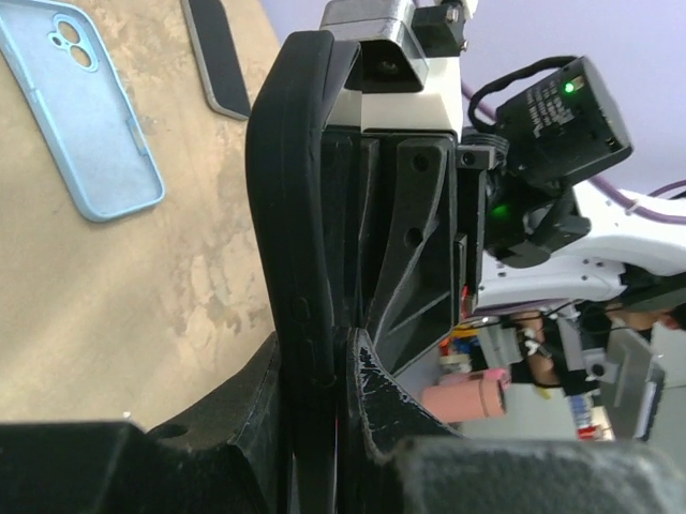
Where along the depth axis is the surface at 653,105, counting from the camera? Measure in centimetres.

62.4 cm

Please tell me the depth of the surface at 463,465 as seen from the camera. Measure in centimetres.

3.2 cm

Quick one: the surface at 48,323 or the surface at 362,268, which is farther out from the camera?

the surface at 48,323

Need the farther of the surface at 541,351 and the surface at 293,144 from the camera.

the surface at 541,351

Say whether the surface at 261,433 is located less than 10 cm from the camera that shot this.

yes

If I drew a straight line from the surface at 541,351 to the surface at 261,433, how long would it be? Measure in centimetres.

157.1 cm

